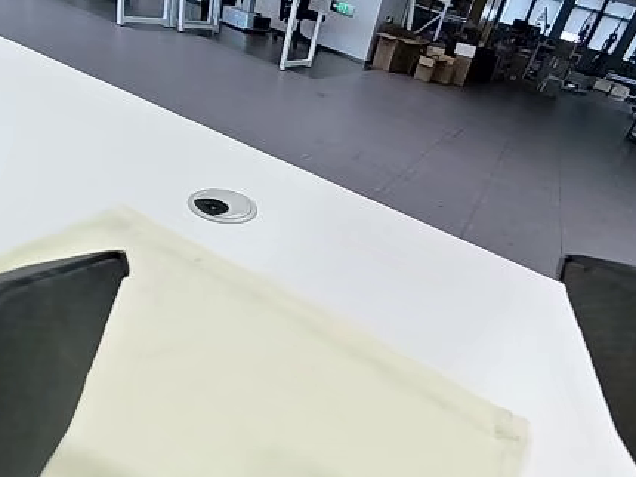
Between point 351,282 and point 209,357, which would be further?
point 351,282

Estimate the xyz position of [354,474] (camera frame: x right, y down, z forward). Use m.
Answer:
(0.017, 0.111, 0.212)

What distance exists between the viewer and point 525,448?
0.801ft

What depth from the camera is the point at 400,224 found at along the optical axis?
17.29 inches

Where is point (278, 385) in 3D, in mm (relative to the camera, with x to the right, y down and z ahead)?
(-21, 80, 247)

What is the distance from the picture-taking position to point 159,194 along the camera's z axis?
1.269 ft

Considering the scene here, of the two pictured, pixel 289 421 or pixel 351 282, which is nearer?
pixel 289 421

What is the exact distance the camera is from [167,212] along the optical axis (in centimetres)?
36.8

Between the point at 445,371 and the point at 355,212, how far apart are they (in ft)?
0.65

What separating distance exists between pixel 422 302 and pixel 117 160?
29.9cm

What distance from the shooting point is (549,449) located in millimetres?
246

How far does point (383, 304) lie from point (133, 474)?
19.0 centimetres

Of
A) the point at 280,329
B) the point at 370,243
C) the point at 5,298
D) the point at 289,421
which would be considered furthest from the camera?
the point at 370,243

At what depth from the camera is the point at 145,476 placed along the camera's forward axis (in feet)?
0.63

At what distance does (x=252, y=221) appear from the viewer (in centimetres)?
38.4

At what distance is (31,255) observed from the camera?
292 millimetres

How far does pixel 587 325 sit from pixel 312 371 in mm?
193

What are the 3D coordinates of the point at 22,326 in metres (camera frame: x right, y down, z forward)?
(-0.043, 0.013, 0.068)

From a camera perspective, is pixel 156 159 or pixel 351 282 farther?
pixel 156 159

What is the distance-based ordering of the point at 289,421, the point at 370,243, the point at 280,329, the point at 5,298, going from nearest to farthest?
the point at 5,298, the point at 289,421, the point at 280,329, the point at 370,243

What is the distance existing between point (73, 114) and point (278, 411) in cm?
40.2

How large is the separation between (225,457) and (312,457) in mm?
40

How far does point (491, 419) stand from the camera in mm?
257
